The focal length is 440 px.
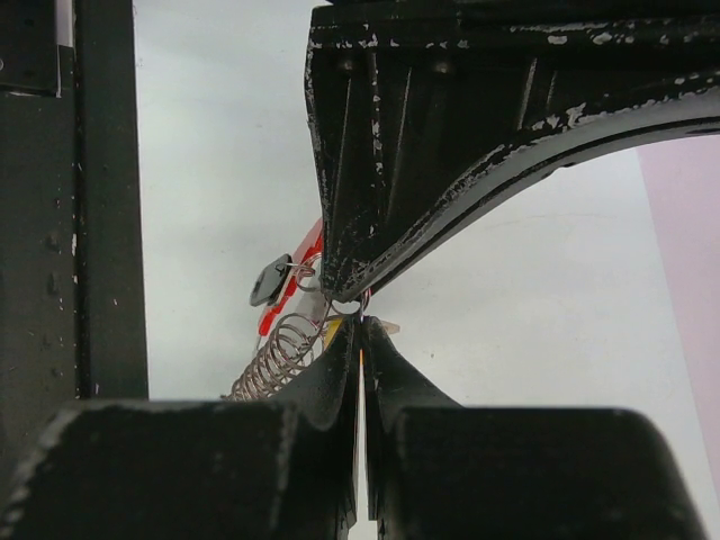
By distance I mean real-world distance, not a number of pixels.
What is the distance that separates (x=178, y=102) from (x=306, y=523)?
0.382 m

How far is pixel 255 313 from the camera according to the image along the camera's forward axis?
35.3 centimetres

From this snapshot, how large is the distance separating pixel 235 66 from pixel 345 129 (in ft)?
1.028

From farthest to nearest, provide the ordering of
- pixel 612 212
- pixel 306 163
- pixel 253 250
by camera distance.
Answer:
pixel 612 212, pixel 306 163, pixel 253 250

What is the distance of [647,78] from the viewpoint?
8.0 centimetres

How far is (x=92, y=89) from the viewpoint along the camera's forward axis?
0.334 metres

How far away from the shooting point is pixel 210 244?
13.67 inches

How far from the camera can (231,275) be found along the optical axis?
0.350 m

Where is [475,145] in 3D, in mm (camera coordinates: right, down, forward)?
(26, -30, 105)

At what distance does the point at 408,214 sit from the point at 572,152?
0.043 metres

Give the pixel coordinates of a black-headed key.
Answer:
(270, 279)

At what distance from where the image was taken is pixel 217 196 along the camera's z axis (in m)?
0.357

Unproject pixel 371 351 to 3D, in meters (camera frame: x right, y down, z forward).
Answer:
(0.002, 0.019, 0.105)

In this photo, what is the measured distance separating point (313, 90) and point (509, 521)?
12.1 centimetres

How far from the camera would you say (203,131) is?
1.185ft

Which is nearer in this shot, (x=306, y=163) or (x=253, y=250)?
(x=253, y=250)

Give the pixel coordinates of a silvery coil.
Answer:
[276,354]

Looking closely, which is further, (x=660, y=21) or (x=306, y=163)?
(x=306, y=163)

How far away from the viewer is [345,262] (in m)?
0.140
